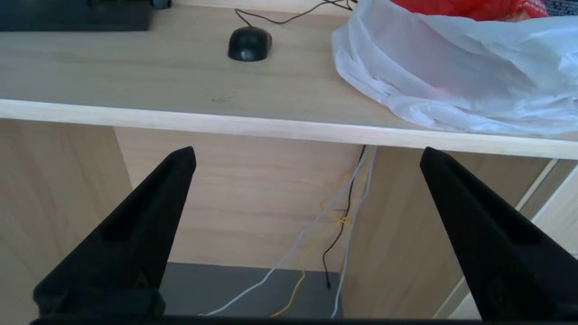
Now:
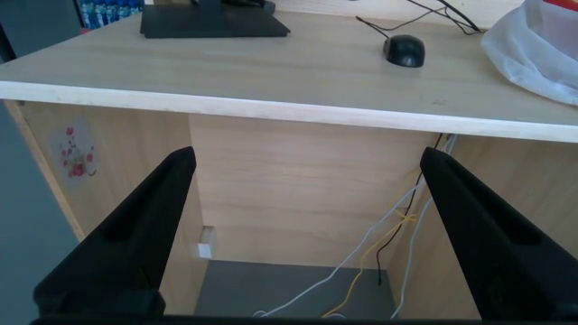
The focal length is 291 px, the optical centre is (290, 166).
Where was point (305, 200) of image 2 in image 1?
[242, 200]
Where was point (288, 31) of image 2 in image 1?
[151, 24]
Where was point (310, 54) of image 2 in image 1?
[149, 49]
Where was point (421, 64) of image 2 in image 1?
[262, 58]
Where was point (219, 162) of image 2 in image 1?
[148, 160]
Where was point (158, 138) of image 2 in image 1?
[53, 136]
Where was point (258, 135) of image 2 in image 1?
[182, 133]
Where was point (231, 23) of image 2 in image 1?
[94, 16]
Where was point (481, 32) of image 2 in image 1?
hidden
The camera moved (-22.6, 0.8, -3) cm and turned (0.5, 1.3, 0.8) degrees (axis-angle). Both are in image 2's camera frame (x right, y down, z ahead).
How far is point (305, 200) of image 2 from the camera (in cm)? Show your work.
In image 1: (242, 200)
Lens distortion: small
With the camera's turn undone = (242, 200) rotated by (-0.5, -1.3, -0.8) degrees = (236, 203)
Shift in x = 236 − 305 = -69 px
Pixels from centre = 236 − 290 = -54 px
Depth = (focal length × move right − pixels from centre × move ahead) ÷ shift = (291 × (-22.6) − (-54) × (-3)) ÷ (-69) = (-6576.6 − 162) ÷ (-69) = -6738.6 ÷ (-69) = 97.7 cm
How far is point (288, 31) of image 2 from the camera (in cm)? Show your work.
In image 1: (151, 24)
Lens distortion: small
With the camera's turn undone = (151, 24) rotated by (-0.5, -1.3, -0.8) degrees = (141, 28)
Shift in x = 141 − 288 = -147 px
Pixels from centre = 141 − 290 = -149 px
Depth = (focal length × move right − pixels from centre × move ahead) ÷ shift = (291 × (-22.6) − (-149) × (-3)) ÷ (-147) = (-6576.6 − 447) ÷ (-147) = -7023.6 ÷ (-147) = 47.8 cm
